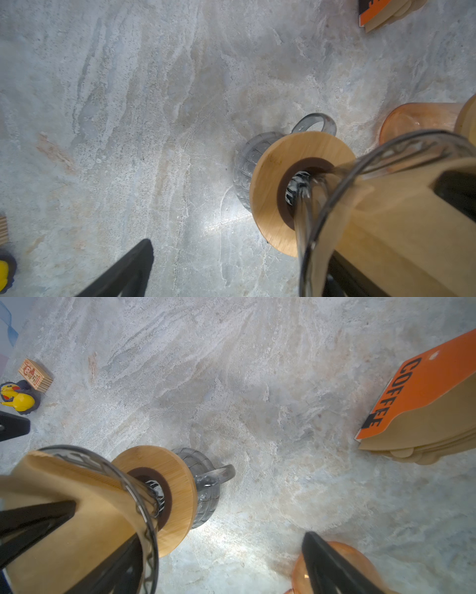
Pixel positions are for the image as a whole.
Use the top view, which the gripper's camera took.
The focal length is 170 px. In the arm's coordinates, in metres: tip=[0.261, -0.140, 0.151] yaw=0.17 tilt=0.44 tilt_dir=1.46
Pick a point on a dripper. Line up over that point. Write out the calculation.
Dripper: pixel (268, 180)
Where the gripper would land: (219, 186)
Offset right in the image ≈ 0.032 m
Offset up in the image ≈ 0.028 m
Image right, in the arm's axes = (cos(yaw), sin(yaw)) = (cos(0.17), sin(0.17)) = (0.986, 0.169)
Image up, in the arm's axes = (-sin(yaw), cos(yaw)) = (-0.169, 0.986)
Move = offset right · image right + offset up · image up = 0.032 · (0.986, 0.169) + 0.028 · (-0.169, 0.986) = (0.027, 0.033) m
Goal = tip + move = (0.261, -0.140) + (0.027, 0.033) = (0.288, -0.107) m
Length of the move = √(0.027² + 0.033²) = 0.043 m
Lined up to begin with (within 0.02 m)? 0.043 ≥ 0.02, so no
